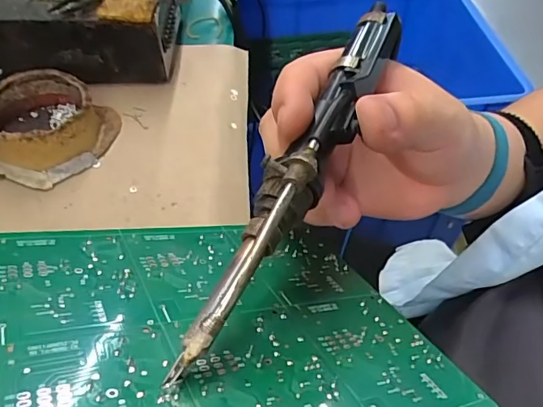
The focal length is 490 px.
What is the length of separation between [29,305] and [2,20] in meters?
0.33

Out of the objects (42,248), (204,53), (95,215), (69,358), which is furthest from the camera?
(204,53)

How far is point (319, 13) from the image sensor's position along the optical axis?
1026mm

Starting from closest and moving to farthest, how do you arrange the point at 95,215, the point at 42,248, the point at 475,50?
the point at 42,248
the point at 95,215
the point at 475,50

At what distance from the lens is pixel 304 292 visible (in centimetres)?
21.0

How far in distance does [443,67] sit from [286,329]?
1122mm

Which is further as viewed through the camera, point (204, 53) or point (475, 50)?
point (475, 50)

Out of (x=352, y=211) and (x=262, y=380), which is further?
(x=352, y=211)

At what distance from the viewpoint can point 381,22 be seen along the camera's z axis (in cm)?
23.4

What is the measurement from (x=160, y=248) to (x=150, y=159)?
0.635 ft

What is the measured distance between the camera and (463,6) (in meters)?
1.08

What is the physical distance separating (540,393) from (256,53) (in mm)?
849

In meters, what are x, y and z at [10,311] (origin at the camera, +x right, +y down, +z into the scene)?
(-0.084, 0.035, 0.162)

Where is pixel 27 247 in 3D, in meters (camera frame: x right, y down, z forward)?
(-0.095, 0.017, 0.195)

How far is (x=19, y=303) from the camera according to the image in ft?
0.55

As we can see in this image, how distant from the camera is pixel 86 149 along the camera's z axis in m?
0.39

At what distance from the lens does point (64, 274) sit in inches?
7.23

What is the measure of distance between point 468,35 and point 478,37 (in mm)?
27

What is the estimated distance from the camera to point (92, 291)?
178mm

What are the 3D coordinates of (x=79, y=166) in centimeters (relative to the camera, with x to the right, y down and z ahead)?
(-15.1, -3.0, 39.1)

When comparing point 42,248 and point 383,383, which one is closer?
point 383,383

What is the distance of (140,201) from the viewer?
14.79 inches

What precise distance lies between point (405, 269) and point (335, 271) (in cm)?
31.4
